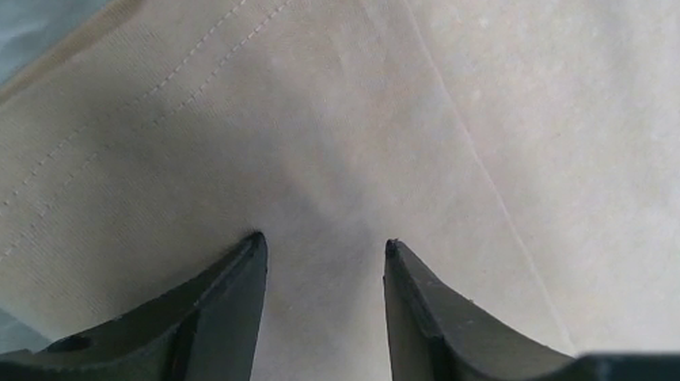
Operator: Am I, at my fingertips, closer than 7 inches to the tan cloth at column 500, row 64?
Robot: yep
